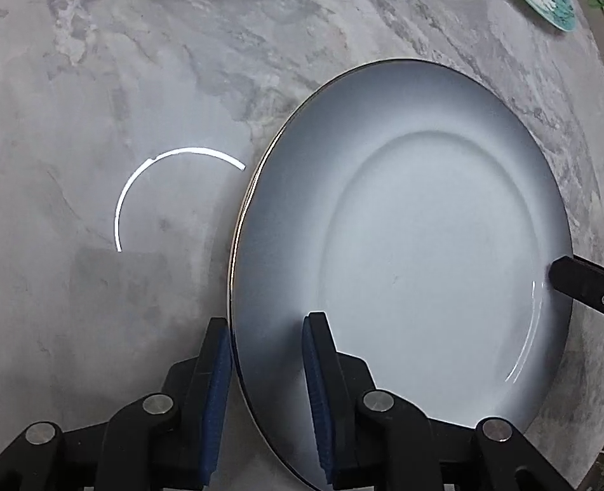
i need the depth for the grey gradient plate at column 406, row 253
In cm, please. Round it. 15 cm
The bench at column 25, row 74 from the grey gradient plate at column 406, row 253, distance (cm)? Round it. 16 cm
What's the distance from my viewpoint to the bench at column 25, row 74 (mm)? 105 mm
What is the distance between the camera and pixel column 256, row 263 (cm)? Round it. 12 cm
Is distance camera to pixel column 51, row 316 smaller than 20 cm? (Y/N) Y
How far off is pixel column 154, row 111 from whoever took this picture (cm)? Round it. 12 cm
